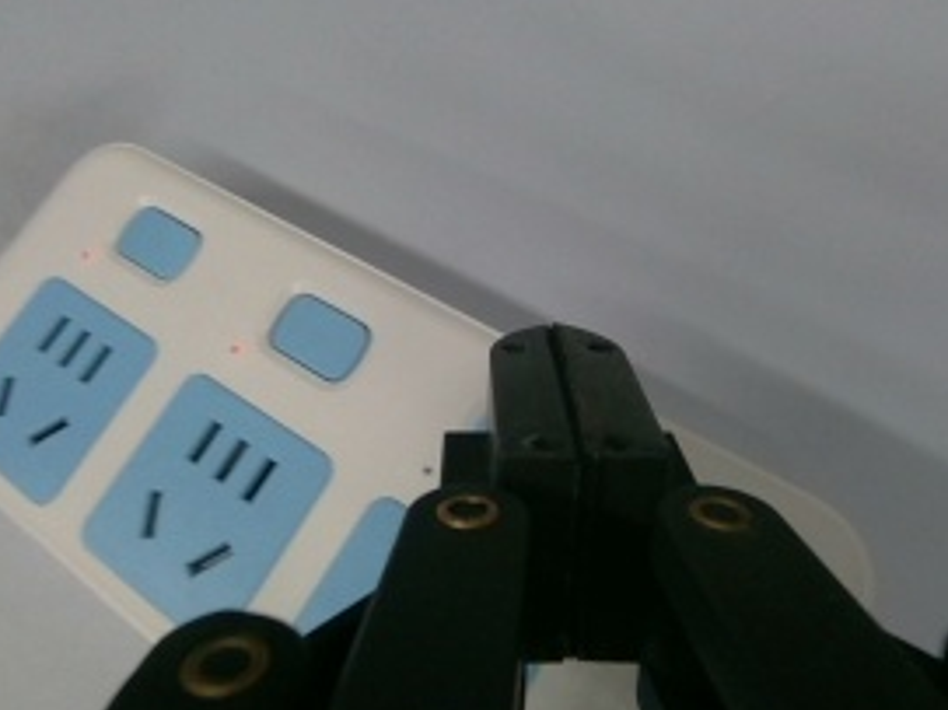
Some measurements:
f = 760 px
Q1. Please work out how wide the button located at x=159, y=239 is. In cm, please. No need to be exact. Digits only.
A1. 1

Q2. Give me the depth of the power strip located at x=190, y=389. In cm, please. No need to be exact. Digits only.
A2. 13

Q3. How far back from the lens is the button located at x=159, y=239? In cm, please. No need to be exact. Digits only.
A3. 15

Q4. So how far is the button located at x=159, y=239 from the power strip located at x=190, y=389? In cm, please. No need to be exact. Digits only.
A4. 3

